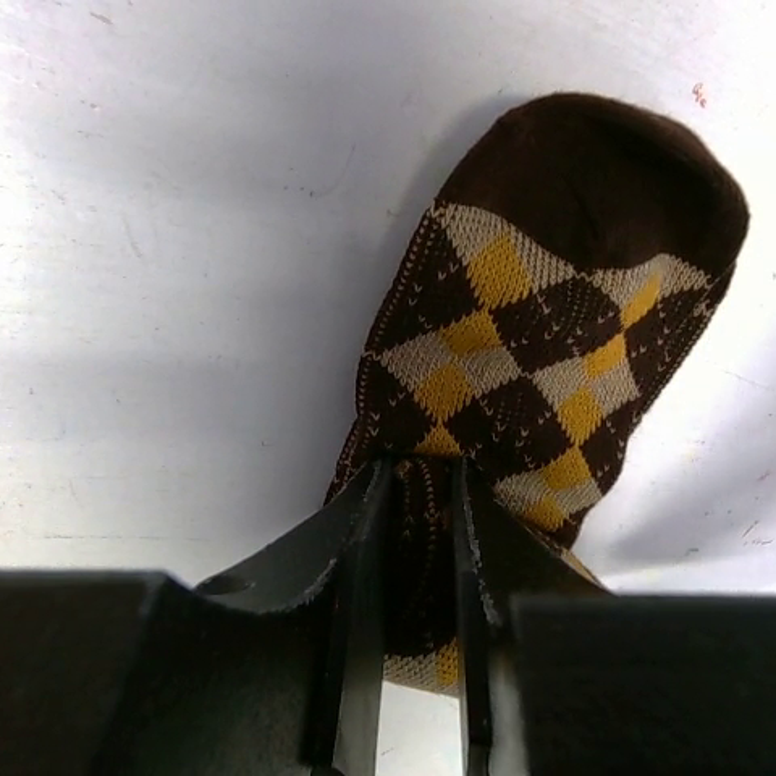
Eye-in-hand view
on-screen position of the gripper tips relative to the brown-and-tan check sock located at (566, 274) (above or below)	Below
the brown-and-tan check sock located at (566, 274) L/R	Right
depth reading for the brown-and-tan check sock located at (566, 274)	136 millimetres
